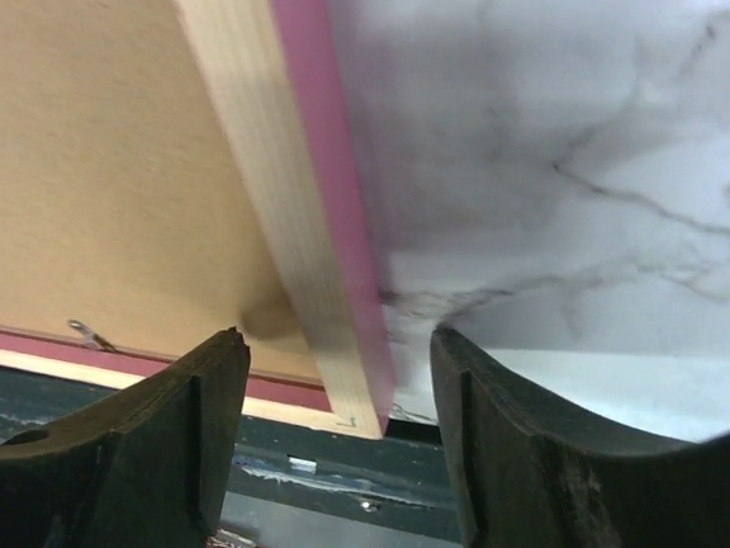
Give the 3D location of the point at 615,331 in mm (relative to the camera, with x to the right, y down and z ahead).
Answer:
(65, 15, 130)

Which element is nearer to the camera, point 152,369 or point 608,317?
point 608,317

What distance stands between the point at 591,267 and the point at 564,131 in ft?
0.122

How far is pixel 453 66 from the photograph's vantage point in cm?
9.0

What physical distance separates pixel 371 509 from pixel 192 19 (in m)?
0.268

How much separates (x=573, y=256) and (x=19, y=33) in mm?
131

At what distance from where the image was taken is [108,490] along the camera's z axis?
0.211 ft

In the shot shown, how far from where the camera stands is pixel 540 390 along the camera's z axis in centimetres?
9.7

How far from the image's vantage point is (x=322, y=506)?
0.312 metres

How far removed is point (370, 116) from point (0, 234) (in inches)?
5.35

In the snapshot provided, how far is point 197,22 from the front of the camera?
0.258 ft

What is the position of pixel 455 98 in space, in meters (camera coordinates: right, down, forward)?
(0.017, -0.033, 0.094)

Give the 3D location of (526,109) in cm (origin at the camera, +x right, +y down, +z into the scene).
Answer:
(3.0, -3.0, 9.2)

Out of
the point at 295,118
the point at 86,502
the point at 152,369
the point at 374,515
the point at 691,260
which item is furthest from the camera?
the point at 374,515

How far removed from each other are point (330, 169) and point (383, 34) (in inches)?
1.04

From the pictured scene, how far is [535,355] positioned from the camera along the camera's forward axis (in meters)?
0.146

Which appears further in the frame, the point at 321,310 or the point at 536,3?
the point at 321,310

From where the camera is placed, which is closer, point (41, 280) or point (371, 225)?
point (371, 225)

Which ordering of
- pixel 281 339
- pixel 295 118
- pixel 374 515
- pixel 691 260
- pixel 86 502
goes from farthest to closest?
pixel 374 515 → pixel 281 339 → pixel 691 260 → pixel 295 118 → pixel 86 502

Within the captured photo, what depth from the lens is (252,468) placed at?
0.288m

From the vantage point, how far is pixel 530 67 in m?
0.086

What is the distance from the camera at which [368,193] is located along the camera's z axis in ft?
0.382

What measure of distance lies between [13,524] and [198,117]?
3.23 inches
